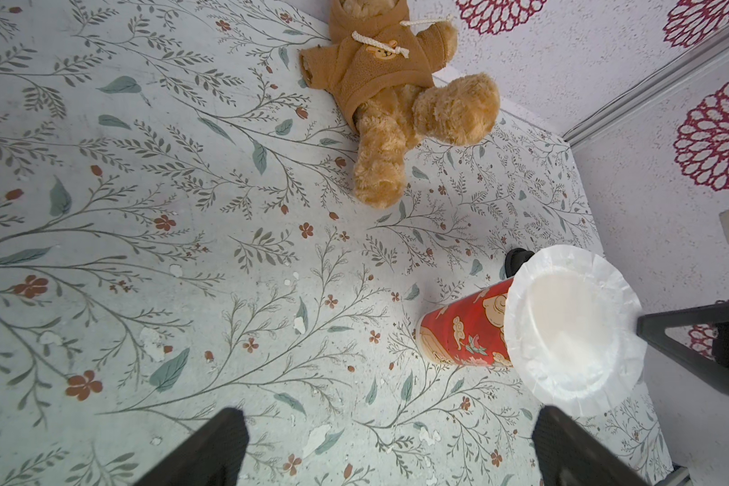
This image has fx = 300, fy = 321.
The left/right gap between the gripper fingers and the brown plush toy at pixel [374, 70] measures 27 mm left.
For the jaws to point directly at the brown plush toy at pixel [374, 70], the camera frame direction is up.
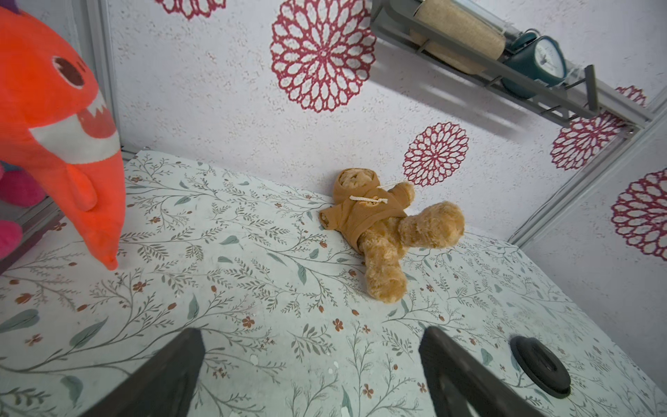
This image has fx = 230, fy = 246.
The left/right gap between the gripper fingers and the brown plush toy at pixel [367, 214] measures 94 mm right.
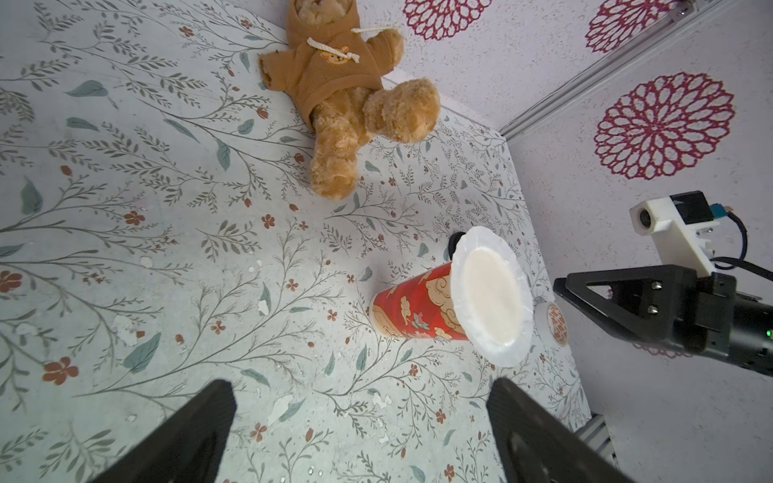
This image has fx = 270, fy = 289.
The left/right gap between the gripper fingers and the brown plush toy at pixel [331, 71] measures 47 mm left.
